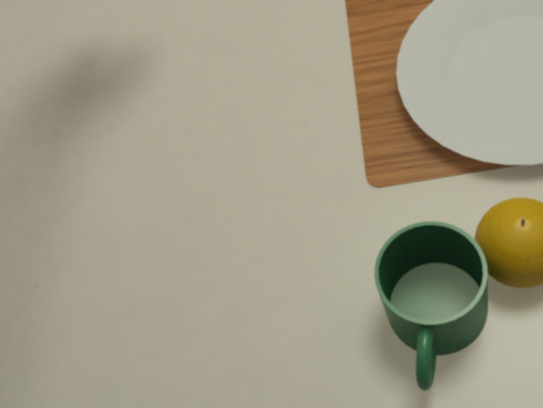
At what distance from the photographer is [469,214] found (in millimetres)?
611

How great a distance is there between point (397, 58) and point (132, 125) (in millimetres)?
276

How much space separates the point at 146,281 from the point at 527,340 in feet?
1.070

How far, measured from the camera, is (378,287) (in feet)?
1.713

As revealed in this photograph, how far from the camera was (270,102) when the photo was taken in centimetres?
71.9

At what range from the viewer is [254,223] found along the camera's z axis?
2.168 ft

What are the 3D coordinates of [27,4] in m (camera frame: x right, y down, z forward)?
(-0.294, -0.241, 0.882)

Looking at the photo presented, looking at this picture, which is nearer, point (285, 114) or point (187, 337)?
point (187, 337)

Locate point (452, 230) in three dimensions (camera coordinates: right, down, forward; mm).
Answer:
(131, 19, 530)

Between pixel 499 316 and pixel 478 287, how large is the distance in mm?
27

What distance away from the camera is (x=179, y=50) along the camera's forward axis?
0.782 meters

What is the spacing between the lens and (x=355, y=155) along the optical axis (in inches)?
26.23

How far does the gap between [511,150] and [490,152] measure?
0.055 ft

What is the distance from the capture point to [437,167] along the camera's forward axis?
2.091ft

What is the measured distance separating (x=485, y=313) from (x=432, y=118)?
185 millimetres

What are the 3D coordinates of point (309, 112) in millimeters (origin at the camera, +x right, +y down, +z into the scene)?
(37, -87, 701)

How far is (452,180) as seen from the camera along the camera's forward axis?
0.629 meters

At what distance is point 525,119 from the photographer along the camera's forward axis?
2.075 feet

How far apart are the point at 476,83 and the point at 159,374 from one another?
0.379 metres
